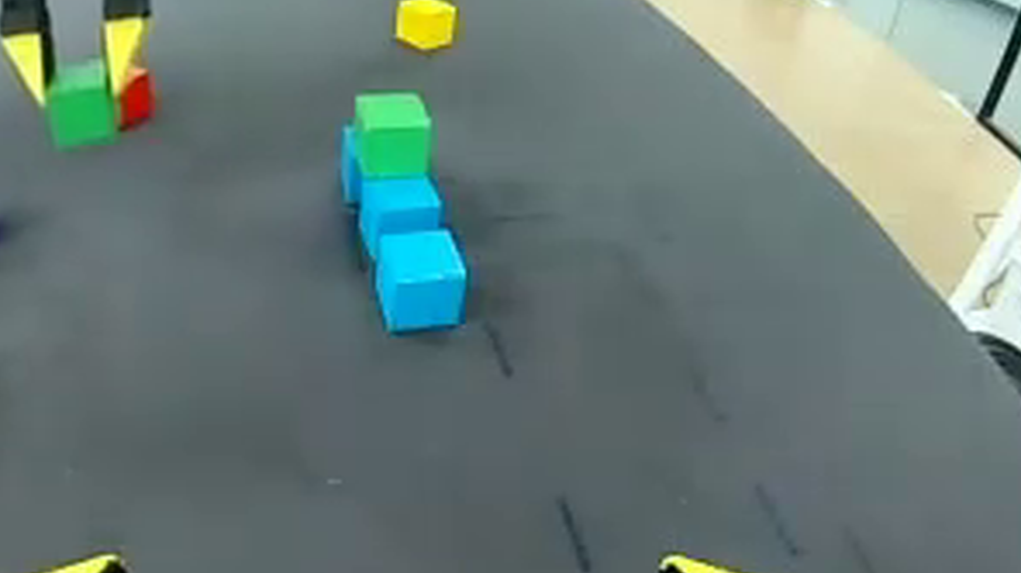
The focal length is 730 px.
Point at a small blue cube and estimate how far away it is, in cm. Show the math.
Location: (415, 270)
Opposite edges: (418, 234), (426, 330)
Size in pixels = √((426 − 418)² + (330 − 234)²) = 96 px
True size ≈ 4.0 cm
Distance from the camera = focal length × true size ÷ size in pixels = 730 × 4.0 ÷ 96 = 30.4 cm
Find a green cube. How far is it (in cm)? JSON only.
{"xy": [391, 122], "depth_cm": 31.7}
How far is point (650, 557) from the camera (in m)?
0.237
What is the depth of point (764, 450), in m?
0.276
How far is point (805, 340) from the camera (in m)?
0.327
